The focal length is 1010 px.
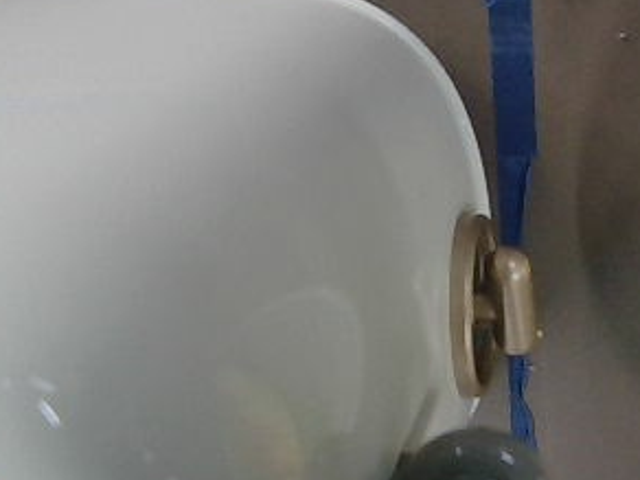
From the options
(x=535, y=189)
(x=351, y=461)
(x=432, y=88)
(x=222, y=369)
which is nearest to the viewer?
(x=222, y=369)

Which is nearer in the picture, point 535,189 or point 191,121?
point 191,121

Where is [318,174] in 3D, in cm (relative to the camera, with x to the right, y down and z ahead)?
(0.0, -1.1, 16.4)

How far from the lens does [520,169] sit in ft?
0.810

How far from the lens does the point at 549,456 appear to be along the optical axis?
0.932ft

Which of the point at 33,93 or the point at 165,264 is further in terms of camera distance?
the point at 33,93

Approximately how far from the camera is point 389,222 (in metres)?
0.179

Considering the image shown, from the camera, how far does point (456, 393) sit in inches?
8.11

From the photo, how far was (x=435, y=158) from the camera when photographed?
208mm

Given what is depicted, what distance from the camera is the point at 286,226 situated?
15.1 cm

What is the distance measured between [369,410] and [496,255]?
0.197 ft

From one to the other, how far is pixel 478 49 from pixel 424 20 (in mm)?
15

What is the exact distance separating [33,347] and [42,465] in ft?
0.042

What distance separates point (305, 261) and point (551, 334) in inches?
5.18

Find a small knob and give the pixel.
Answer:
(500, 305)

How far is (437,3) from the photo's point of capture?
0.767ft

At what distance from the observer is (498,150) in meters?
0.246

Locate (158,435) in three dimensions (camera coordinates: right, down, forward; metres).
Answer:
(-0.019, 0.023, 0.122)
